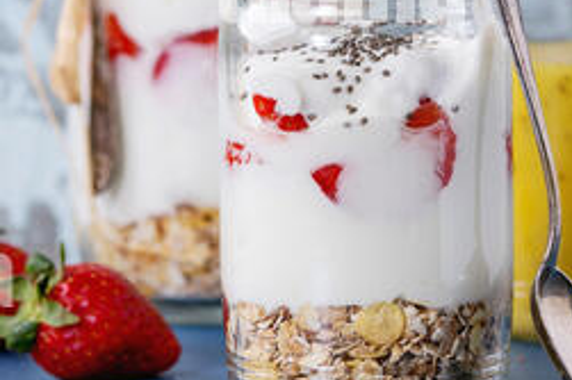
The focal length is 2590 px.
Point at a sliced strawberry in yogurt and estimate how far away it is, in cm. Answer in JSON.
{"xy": [438, 133], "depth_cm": 61.3}
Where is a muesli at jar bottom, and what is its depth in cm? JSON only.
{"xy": [365, 367], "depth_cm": 60.7}
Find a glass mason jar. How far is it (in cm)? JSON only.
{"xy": [365, 180], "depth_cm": 60.8}
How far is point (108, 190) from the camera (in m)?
0.766
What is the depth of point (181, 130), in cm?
75.5
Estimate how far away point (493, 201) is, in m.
0.626
